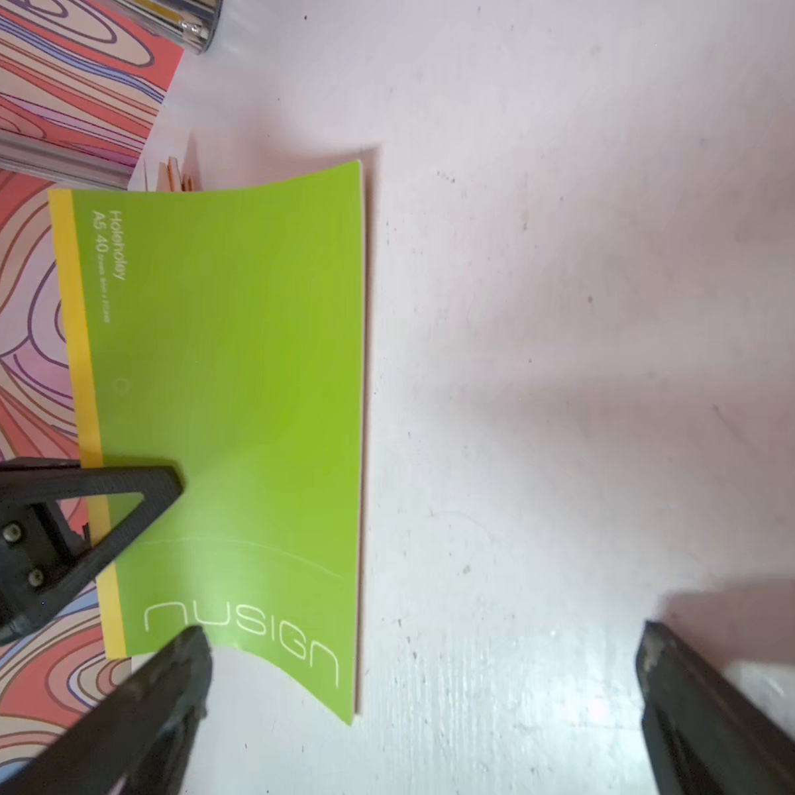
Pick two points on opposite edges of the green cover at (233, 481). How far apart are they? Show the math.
Actual size ≈ 22.1 cm
Edges: (206, 192), (250, 651)
Size in the image = √((250 − 206)² + (651 − 192)²) = 461 px
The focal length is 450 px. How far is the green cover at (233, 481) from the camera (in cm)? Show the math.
Depth = focal length × actual size ÷ size in the image = 450 × 22.1 ÷ 461 = 21.6 cm
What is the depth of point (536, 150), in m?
0.118
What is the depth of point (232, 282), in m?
0.214
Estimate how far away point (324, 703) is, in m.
0.204
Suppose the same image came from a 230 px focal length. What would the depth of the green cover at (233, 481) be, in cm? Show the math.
Depth = focal length × actual size ÷ size in the image = 230 × 22.1 ÷ 461 = 11.0 cm
